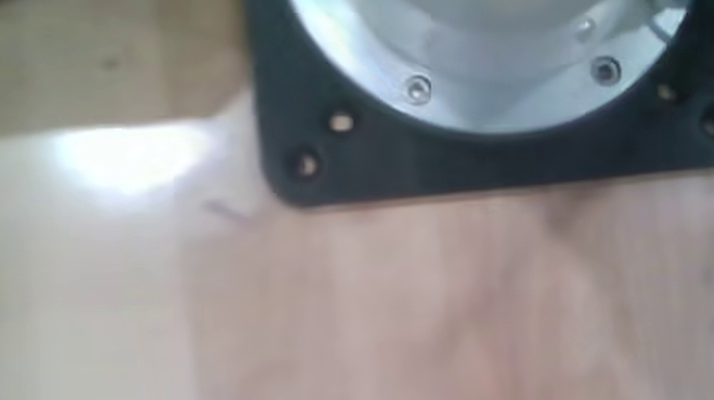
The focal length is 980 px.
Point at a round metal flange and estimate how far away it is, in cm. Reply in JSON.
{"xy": [475, 79], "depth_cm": 25.1}
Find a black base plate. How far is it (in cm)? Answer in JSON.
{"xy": [393, 158], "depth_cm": 28.6}
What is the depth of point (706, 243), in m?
0.294
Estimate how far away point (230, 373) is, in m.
0.281
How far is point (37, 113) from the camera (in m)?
0.287
